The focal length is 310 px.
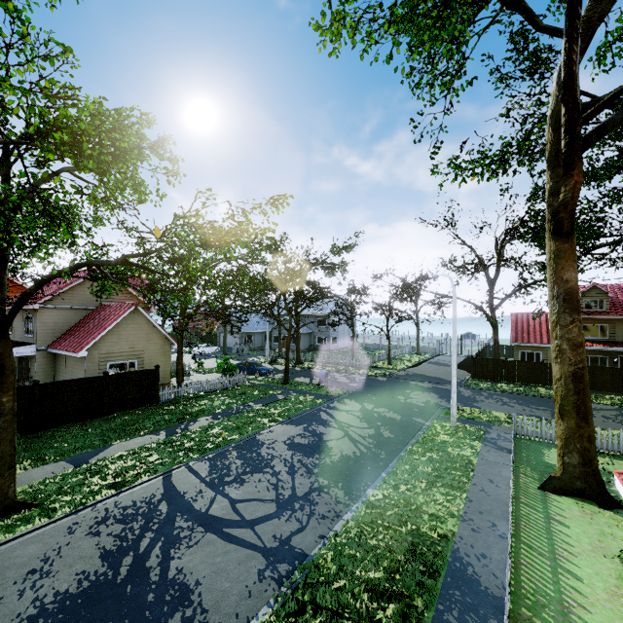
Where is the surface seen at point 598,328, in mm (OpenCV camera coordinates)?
(27537, 1636, 29922)

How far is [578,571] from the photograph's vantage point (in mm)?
7207

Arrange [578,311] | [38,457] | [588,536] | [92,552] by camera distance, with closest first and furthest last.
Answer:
[92,552] < [588,536] < [578,311] < [38,457]

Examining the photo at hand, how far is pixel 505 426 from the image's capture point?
1730cm

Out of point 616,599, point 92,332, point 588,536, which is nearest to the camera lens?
point 616,599

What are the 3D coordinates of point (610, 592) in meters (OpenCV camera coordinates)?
(6.38, 5.99, 6.64)

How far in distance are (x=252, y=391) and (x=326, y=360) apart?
56.7 feet

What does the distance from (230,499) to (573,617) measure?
878 cm

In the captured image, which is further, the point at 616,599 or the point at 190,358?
the point at 190,358

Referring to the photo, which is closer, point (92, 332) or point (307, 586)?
point (307, 586)

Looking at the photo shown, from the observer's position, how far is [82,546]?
8.03 meters

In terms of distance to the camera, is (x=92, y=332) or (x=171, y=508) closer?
(x=171, y=508)

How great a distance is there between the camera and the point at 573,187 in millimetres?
10727

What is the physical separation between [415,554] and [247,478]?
6.19m

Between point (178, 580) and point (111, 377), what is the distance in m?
13.8

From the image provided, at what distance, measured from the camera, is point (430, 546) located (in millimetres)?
8062

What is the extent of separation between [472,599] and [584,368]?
27.4 feet

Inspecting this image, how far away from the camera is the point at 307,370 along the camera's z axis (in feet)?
115

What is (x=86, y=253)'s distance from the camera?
709 centimetres

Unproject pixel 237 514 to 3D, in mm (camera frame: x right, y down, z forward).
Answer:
(-2249, 6129, 9406)

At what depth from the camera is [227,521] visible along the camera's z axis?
9.09 meters

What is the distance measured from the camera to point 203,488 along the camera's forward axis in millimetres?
10828

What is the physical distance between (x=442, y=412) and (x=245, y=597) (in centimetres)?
1657
